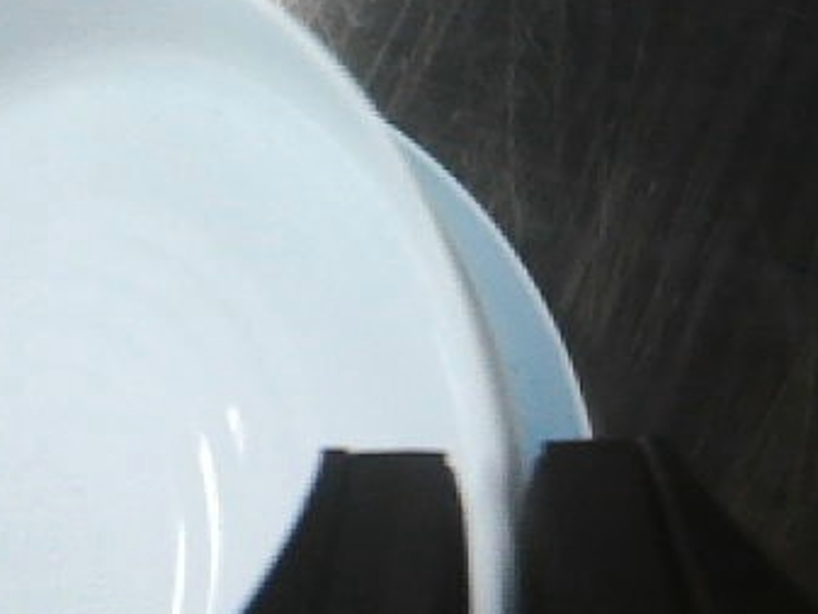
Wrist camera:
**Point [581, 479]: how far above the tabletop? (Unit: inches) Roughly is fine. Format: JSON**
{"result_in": 4}

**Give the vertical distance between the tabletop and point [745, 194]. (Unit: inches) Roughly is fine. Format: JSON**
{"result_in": 0}

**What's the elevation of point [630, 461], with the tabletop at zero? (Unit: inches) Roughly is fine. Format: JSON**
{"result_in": 4}

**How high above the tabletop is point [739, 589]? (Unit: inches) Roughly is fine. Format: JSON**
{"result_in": 5}

